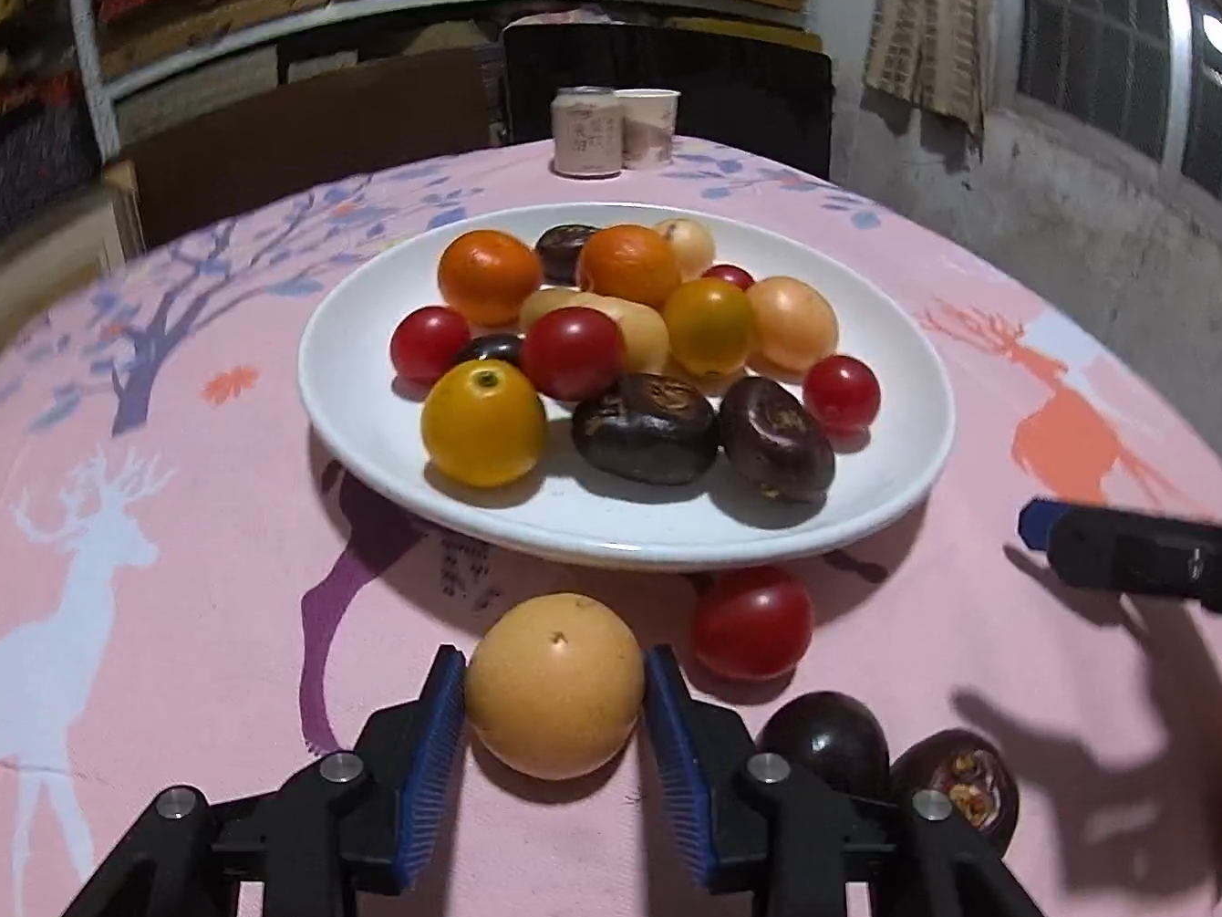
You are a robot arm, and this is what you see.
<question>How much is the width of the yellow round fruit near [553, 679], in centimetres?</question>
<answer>about 3.7 centimetres</answer>
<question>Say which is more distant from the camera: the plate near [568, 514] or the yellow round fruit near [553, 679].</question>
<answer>the plate</answer>
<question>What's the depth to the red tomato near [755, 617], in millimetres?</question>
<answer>about 123 millimetres</answer>
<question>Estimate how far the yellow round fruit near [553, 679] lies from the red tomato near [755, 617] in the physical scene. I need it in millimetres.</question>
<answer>about 51 millimetres</answer>
